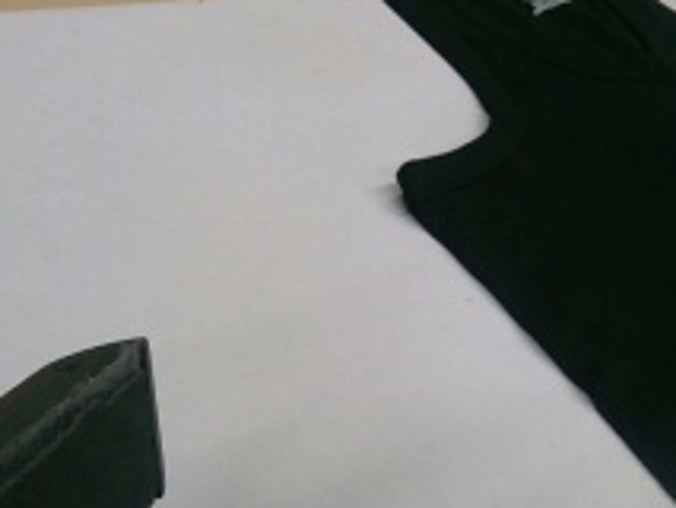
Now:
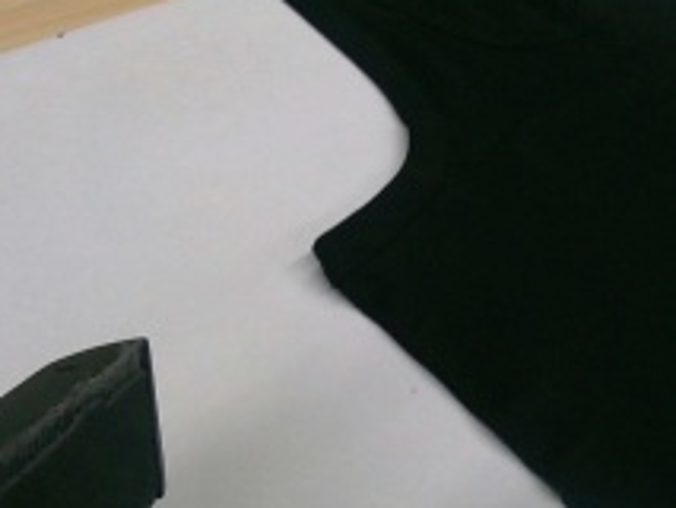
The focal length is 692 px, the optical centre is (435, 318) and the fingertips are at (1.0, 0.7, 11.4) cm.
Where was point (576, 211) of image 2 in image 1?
[632, 197]
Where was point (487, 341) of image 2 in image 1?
[541, 275]
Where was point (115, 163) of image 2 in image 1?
[231, 93]
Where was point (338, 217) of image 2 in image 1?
[420, 155]
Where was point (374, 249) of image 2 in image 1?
[449, 188]
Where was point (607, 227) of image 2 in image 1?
[659, 214]
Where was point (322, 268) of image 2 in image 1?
[401, 193]
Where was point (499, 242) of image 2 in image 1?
[561, 206]
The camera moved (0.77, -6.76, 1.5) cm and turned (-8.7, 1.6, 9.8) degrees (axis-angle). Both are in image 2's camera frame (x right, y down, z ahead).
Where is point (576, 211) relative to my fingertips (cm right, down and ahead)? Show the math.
In image 1: (632, 197)
Lens distortion: small
With the camera's turn undone = (632, 197) rotated by (8.7, -1.6, -9.8) degrees = (586, 55)
Disparity in y = 55 - 211 = -156 px
Pixels from centre = 55 - 318 = -263 px
Depth = (focal length * move down - pixels from centre * move ahead) / disparity = (692 * (-6.76) - (-263) * 1.5) / (-156) = (-4677.92 - (-394.5)) / (-156) = -4283.42 / (-156) = 27.5 cm
Right of the camera = (x - centre x) * depth / focal length = (576 - 435) * 27.5 / 692 = 5.6 cm
Down from the camera = (y - centre y) * depth / focal length = (211 - 318) * 27.5 / 692 = -4.3 cm
From the fingertips = (right, down, depth) - fingertips = (5.6, -4.3, 27.5) - (1.0, 0.7, 11.4) = (4.6, -5.0, 16.1) cm
Is that point where the fingertips would close? no
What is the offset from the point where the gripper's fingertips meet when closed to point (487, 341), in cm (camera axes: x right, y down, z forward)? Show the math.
In image 1: (541, 275)
Lens distortion: small
With the camera's turn undone = (541, 275) rotated by (8.7, -1.6, -9.8) degrees = (505, 152)
Disparity in y = 152 - 341 = -189 px
Pixels from centre = 152 - 318 = -166 px
Depth = (focal length * move down - pixels from centre * move ahead) / disparity = (692 * (-6.76) - (-166) * 1.5) / (-189) = (-4677.92 - (-249)) / (-189) = -4428.92 / (-189) = 23.4 cm
Right of the camera = (x - centre x) * depth / focal length = (487 - 435) * 23.4 / 692 = 1.8 cm
Down from the camera = (y - centre y) * depth / focal length = (341 - 318) * 23.4 / 692 = 0.8 cm
From the fingertips = (right, down, depth) - fingertips = (1.8, 0.8, 23.4) - (1.0, 0.7, 11.4) = (0.8, 0.1, 12.0) cm
Is that point where the fingertips would close? no
